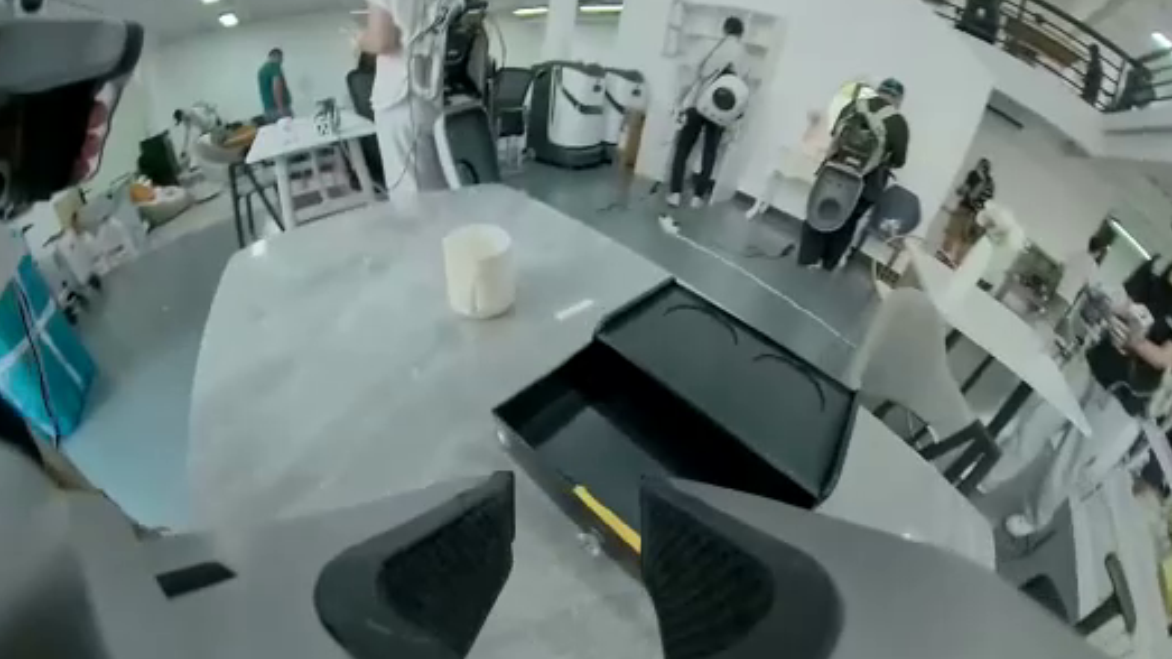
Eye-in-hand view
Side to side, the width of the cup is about 8.4cm.
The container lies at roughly 28.2cm from the camera.
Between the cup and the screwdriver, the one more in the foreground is the screwdriver.
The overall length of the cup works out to 11.9cm.
